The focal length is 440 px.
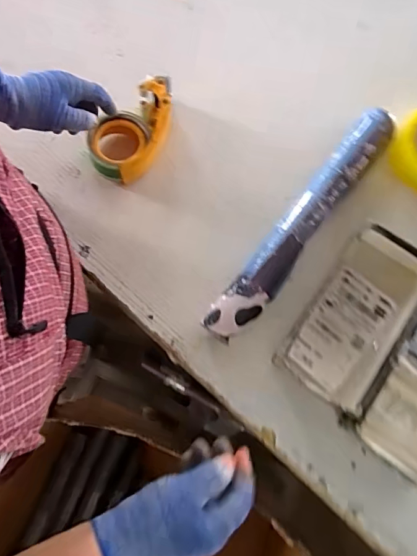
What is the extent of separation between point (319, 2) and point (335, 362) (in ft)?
1.88

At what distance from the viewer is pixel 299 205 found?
22.68 inches

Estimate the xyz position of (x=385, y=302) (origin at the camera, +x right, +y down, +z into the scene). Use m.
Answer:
(0.221, 0.025, 0.599)

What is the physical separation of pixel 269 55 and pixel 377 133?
0.717ft

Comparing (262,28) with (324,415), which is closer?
(324,415)

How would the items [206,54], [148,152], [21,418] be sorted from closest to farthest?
[21,418] → [148,152] → [206,54]

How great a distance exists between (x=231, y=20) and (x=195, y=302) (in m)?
0.47

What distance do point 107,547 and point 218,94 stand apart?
1.906 feet

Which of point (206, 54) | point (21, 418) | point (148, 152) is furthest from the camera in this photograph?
point (206, 54)

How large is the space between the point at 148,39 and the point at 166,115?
0.19 meters

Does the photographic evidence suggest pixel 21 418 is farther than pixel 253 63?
No

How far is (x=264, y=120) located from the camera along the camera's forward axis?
2.159 ft

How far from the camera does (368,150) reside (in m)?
0.60

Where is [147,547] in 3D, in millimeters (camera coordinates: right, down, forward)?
(-53, 218, 397)

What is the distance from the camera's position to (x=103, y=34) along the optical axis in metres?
0.65

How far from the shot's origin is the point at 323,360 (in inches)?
22.87

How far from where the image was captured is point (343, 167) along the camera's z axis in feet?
1.95

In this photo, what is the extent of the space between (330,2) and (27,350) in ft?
2.39

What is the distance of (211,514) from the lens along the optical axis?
41.9 centimetres

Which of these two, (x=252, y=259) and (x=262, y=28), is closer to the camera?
(x=252, y=259)

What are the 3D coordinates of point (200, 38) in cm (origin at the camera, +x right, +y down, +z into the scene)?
(-1.4, -38.7, 66.9)

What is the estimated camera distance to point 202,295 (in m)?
0.59

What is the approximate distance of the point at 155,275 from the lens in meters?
0.59
